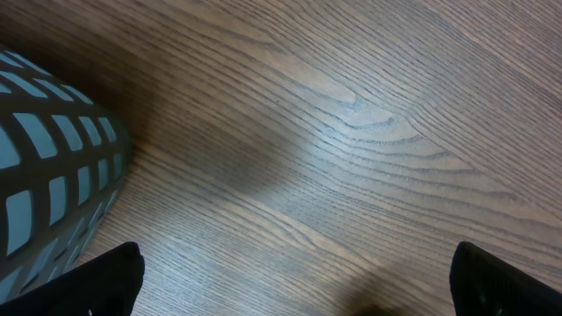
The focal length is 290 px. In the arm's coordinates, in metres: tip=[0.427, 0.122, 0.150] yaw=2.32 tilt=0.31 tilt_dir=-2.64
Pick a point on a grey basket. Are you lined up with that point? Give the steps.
Grey basket: at (65, 140)
Going straight down, the gripper lands at: (267, 169)
Gap right in the image ≈ -0.097 m
Gap up in the image ≈ 0.035 m
Image right, in the arm's axes = (cos(yaw), sin(yaw)) = (cos(2.32), sin(2.32)) = (-0.681, 0.732)
Image up, in the arm's axes = (-sin(yaw), cos(yaw)) = (-0.732, -0.681)
Move = gap right × image right + gap up × image up = -0.097 × (-0.681, 0.732) + 0.035 × (-0.732, -0.681) = (0.040, -0.095) m
Goal = tip + move = (0.427, 0.122) + (0.040, -0.095) = (0.467, 0.027) m
Length of the move = √(0.040² + (-0.095)²) = 0.103 m
Lined up (within 0.02 m)? 0.103 ≥ 0.02, so no
